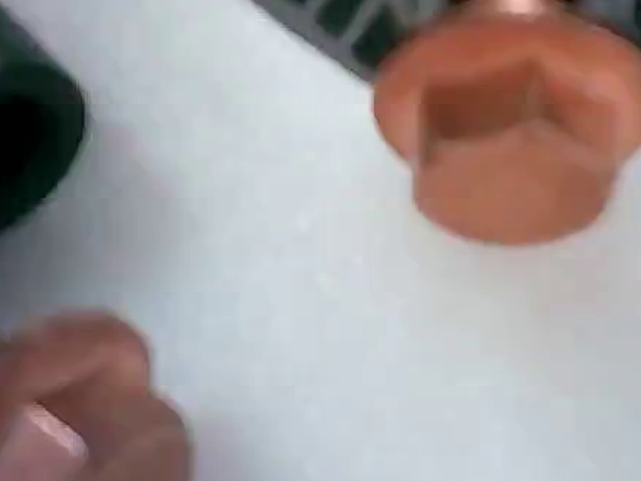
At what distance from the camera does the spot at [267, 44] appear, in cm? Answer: 9.9 cm
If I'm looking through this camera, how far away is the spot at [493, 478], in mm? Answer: 137 mm
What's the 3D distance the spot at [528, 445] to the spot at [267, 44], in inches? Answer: 3.6 in
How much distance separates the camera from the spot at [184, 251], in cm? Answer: 11.2 cm
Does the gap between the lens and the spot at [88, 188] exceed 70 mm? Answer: yes
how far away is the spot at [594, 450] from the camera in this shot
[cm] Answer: 13.2 cm
